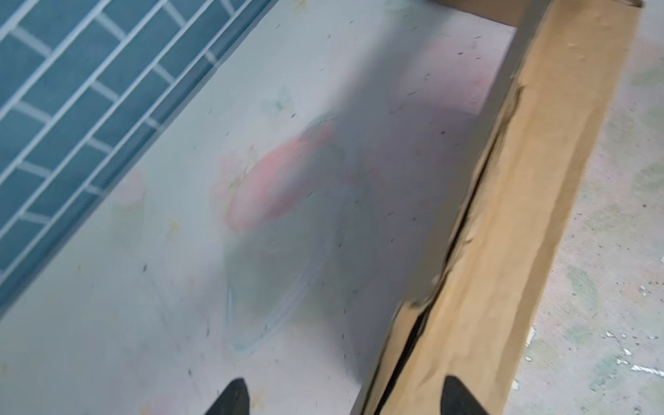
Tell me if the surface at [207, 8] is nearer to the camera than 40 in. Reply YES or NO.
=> YES
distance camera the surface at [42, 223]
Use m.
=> The distance between the lens and the surface at [42, 223] is 0.465 m.
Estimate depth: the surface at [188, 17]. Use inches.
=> The distance between the lens and the surface at [188, 17] is 17.1 in.
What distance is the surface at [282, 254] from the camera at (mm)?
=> Relative to the camera, the surface at [282, 254] sits at a depth of 373 mm.
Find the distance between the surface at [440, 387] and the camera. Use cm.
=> The distance from the camera to the surface at [440, 387] is 15.0 cm.
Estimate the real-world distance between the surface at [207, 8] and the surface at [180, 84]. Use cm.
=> Going straight from the surface at [207, 8] to the surface at [180, 84] covers 10.7 cm.
